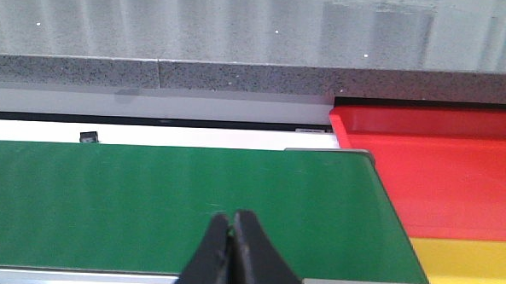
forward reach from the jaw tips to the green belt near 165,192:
18.5 cm
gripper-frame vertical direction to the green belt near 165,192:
down
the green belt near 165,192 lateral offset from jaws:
5.4 cm left
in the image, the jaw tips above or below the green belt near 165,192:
below
